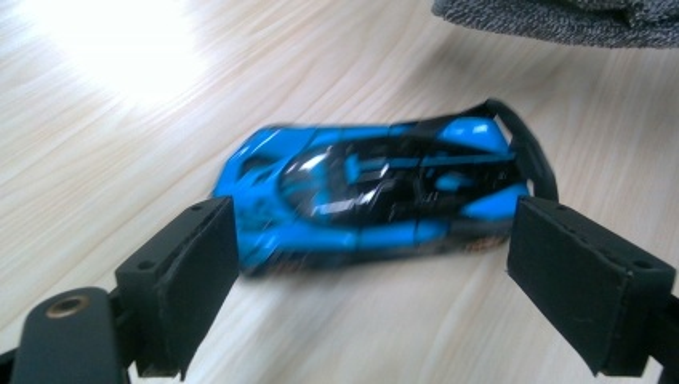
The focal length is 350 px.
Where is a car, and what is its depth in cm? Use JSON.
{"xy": [353, 194], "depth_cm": 14.1}
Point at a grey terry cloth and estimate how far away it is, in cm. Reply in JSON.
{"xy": [598, 23], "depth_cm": 15.0}
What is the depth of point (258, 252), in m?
0.14
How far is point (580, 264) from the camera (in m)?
0.07
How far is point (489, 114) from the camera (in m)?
0.17
